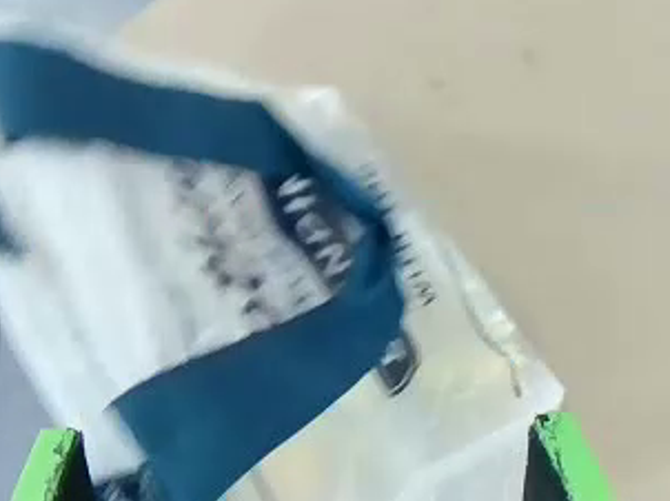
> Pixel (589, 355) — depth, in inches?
17.4 in or so.
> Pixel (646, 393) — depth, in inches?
17.0 in or so.
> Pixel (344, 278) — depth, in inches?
13.1 in or so.
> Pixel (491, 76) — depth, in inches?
18.4 in or so.
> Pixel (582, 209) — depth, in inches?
17.6 in or so.
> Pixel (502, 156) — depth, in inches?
18.3 in or so.
